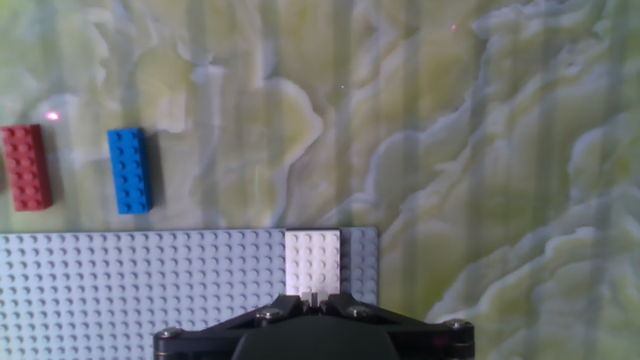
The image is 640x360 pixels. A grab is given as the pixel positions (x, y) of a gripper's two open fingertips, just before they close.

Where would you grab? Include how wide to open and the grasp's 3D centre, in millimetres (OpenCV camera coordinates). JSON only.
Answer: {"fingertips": [[97, 172], [168, 168]], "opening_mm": 39, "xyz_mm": [-108, -3, 257]}

